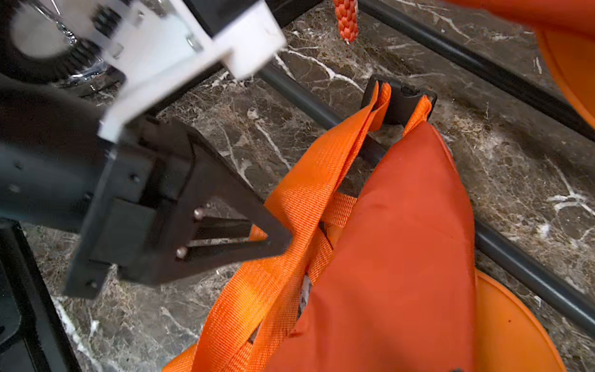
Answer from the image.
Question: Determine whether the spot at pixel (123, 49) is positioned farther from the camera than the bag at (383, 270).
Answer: No.

